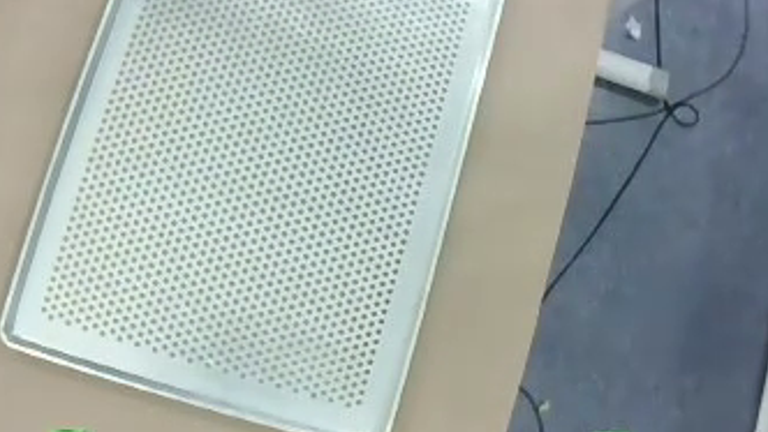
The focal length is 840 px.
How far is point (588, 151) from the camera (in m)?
1.633
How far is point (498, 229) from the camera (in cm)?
66.6
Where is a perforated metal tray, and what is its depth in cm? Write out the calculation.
Position in the image: (232, 246)
Opposite edges: (70, 105), (448, 214)
Apparent size = sqrt((448 - 70)^2 + (214 - 105)^2) = 393 px
True size ≈ 31.0 cm
Distance = focal length * true size / apparent size = 840 * 31.0 / 393 = 66.3 cm
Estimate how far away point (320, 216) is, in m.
0.647
